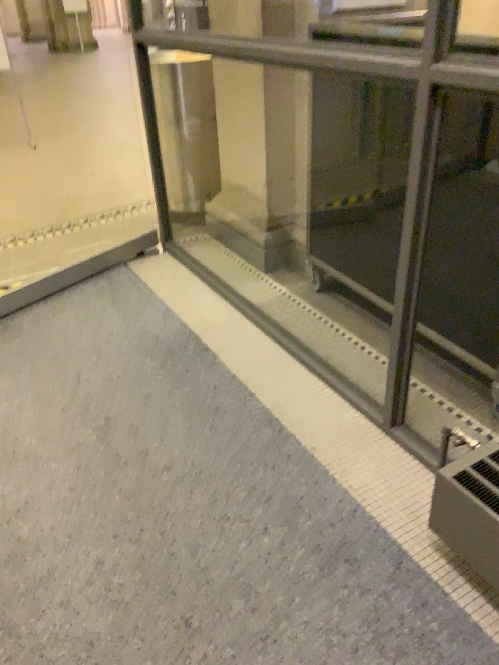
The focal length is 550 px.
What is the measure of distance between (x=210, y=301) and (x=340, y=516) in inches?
52.8

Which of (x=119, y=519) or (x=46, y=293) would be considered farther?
(x=46, y=293)

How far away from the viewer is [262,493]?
1655 mm

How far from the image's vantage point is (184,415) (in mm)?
1972

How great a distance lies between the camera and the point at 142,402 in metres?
2.04

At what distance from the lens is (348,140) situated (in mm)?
2268

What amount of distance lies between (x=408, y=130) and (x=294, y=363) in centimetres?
96

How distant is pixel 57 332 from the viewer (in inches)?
98.3

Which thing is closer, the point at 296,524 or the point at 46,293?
the point at 296,524

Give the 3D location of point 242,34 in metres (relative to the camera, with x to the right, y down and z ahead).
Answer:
(-0.03, -1.45, 2.73)

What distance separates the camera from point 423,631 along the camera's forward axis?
1296 millimetres

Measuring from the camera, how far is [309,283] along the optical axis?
281 cm

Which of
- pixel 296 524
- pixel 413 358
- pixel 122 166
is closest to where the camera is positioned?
pixel 296 524

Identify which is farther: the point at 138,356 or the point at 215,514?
the point at 138,356

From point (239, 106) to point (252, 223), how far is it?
618mm

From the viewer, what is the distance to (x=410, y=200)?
57.2 inches

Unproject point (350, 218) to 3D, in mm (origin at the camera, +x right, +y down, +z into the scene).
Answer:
(422, -441, 2264)

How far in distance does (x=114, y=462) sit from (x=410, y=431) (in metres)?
0.98

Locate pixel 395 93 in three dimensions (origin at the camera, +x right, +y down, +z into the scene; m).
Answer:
(0.52, -0.81, 1.93)

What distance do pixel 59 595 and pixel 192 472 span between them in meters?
0.50

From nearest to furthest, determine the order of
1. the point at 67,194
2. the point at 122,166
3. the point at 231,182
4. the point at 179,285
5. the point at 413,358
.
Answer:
the point at 413,358 < the point at 179,285 < the point at 231,182 < the point at 67,194 < the point at 122,166

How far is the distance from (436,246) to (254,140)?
53.4 inches

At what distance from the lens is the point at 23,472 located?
5.85 ft
